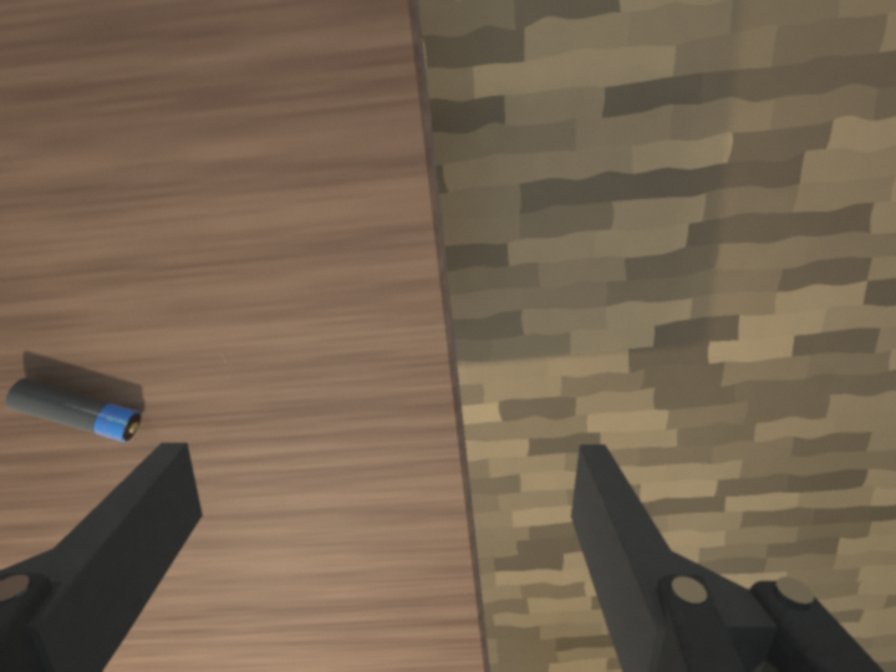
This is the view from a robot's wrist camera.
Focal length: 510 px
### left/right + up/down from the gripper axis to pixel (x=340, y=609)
The horizontal and vertical correction to target pixel (x=340, y=609) is 0.045 metres to the left and 0.172 metres down.

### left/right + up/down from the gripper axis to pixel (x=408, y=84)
The horizontal and vertical correction to target pixel (x=408, y=84) is 0.001 metres to the right and 0.089 metres up.

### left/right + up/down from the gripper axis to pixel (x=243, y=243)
The horizontal and vertical correction to target pixel (x=243, y=243) is 0.067 metres to the left and 0.032 metres up.

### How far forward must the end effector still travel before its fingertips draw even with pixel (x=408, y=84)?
Along the tool axis, pixel (x=408, y=84) sits beyond the tool tip by 0.105 metres.

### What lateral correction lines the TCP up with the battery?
The side-to-side move that centers the gripper on the battery is 0.148 metres to the left.

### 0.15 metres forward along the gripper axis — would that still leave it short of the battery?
no

